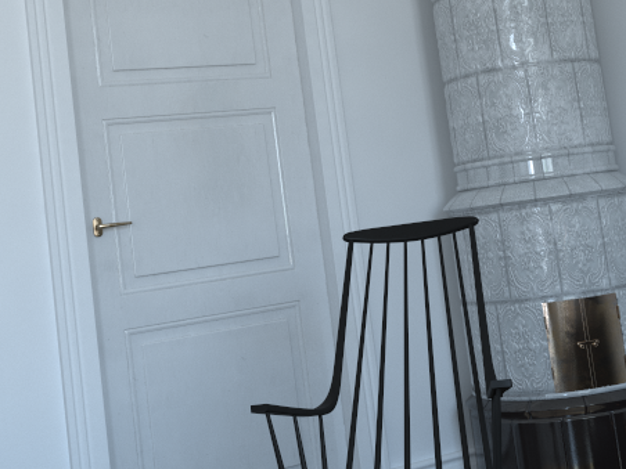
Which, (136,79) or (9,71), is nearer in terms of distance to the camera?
(9,71)

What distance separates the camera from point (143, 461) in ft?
13.9

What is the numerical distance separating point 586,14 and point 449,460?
5.77 ft

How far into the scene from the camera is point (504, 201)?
4.31 metres

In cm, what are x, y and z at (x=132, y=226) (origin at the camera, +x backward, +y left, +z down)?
(-426, 62, -3)

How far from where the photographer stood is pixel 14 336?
3.99 meters

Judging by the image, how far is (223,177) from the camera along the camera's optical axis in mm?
4437

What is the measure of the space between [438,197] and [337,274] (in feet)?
1.88

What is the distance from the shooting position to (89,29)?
166 inches

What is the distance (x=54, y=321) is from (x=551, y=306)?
1.68 metres

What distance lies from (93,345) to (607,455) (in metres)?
1.77

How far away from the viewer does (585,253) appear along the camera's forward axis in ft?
14.1

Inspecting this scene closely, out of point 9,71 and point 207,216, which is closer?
point 9,71

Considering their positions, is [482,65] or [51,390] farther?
[482,65]

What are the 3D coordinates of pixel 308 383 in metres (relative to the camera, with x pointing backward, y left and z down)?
(-4.56, 0.02, 0.54)

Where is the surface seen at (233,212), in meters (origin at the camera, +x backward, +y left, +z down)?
(-4.45, 0.29, -0.08)

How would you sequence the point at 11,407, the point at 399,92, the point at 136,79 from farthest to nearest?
1. the point at 399,92
2. the point at 136,79
3. the point at 11,407

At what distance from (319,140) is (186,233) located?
612mm

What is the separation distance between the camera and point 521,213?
14.1 ft

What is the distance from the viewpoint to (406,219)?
4.75 meters

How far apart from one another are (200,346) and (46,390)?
569 mm

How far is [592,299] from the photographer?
14.1 feet

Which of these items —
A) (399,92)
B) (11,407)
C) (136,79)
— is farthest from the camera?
(399,92)
